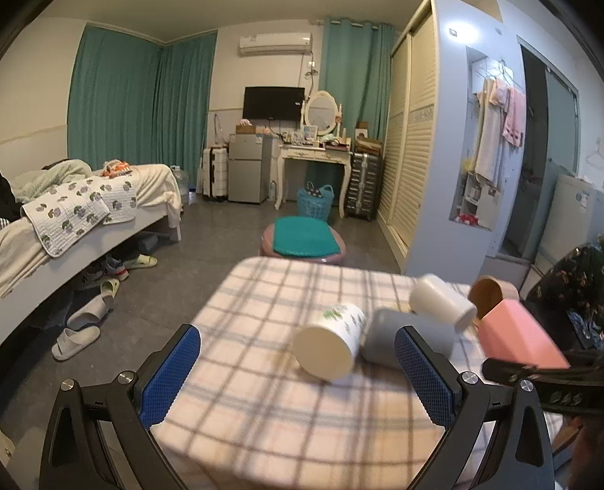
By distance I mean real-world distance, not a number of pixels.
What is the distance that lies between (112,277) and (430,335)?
149.8 cm

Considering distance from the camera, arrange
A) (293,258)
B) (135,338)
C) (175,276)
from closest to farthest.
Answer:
1. (293,258)
2. (135,338)
3. (175,276)

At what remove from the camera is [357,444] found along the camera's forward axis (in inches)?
6.33

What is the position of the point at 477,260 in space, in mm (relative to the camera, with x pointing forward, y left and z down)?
(1330, -1219, 89)

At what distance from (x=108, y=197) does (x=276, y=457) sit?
127.4 cm

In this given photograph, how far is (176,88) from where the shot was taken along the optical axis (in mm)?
2543

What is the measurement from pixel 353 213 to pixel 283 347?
2343 millimetres

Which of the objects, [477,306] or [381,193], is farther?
[381,193]

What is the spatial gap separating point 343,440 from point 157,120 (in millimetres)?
3940

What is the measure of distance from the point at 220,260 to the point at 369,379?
1363mm

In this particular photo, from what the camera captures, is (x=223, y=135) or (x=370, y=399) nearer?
(x=370, y=399)

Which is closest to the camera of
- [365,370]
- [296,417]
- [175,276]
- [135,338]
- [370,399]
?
[296,417]

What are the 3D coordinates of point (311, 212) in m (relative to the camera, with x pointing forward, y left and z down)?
(2.068, -0.084, -0.280)

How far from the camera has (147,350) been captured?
2.411 feet

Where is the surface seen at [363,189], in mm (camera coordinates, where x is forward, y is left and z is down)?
(2359, -633, -574)

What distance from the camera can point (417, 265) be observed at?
55.53 inches

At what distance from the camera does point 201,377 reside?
0.712 feet

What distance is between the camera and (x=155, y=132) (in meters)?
2.787

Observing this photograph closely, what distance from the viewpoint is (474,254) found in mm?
1315

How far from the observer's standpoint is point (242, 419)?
18.0 centimetres

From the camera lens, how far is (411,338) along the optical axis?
0.091m

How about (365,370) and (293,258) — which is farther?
(293,258)

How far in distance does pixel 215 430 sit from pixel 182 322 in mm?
895
